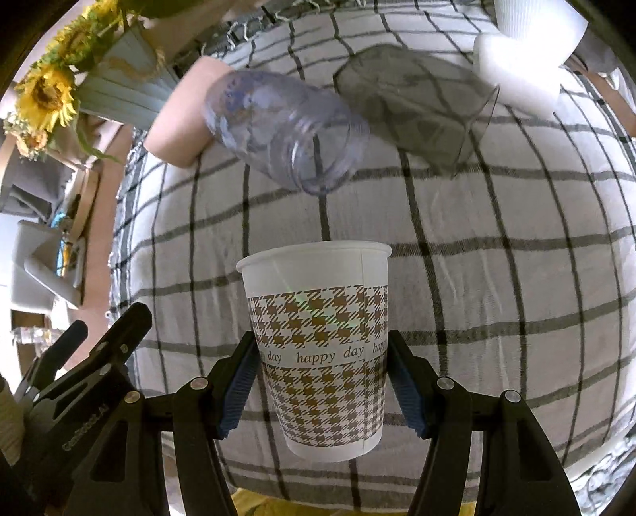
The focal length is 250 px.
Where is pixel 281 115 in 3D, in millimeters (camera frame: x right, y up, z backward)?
(-19, 78, -102)

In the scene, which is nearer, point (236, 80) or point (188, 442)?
point (188, 442)

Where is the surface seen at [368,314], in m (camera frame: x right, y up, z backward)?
(0.017, -0.015, -0.085)

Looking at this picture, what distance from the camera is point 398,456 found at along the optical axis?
121 millimetres

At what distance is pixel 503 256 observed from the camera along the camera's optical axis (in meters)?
0.12

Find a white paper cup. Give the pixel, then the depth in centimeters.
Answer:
(318,341), 8.1 centimeters

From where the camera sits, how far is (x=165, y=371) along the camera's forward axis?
18.8 centimetres

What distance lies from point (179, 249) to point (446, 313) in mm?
219

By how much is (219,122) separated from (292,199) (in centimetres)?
7.6

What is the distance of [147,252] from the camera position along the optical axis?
0.702 ft

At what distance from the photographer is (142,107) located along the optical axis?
0.21 m

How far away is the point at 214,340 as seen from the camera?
0.567ft

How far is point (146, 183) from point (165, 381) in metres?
0.24

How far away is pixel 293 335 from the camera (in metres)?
0.08

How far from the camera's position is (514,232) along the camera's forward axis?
0.387 ft

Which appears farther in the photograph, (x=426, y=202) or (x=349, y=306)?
(x=426, y=202)

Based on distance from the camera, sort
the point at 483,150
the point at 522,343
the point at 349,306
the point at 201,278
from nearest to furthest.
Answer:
1. the point at 349,306
2. the point at 522,343
3. the point at 483,150
4. the point at 201,278

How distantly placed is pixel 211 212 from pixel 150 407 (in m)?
0.17
